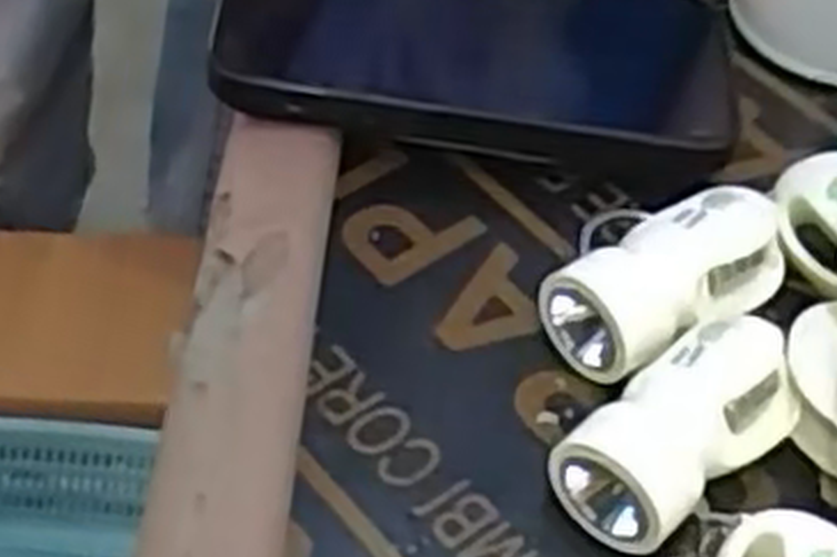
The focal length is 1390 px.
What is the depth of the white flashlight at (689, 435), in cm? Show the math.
Edges: (571, 518), (783, 335)
Actual size ≈ 6.4 cm
Size in the image = √((783 - 571)² + (518 - 335)²) = 280 px
Depth = focal length · actual size / size in the image = 1390 · 6.4 / 280 = 31.8 cm
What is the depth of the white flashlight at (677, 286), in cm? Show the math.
Edges: (547, 337), (779, 213)
Actual size ≈ 6.6 cm
Size in the image = √((779 - 547)² + (337 - 213)²) = 263 px
Depth = focal length · actual size / size in the image = 1390 · 6.6 / 263 = 34.9 cm
